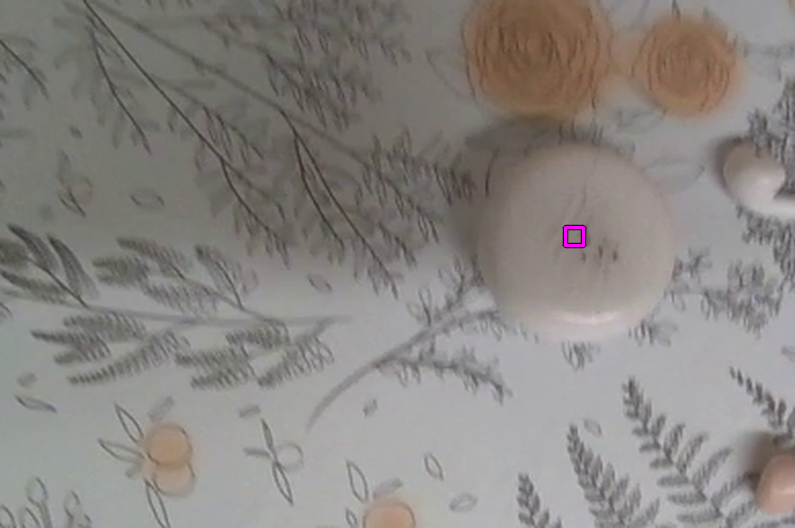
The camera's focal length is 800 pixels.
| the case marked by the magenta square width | 4.9 centimeters |
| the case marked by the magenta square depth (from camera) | 19.0 centimeters |
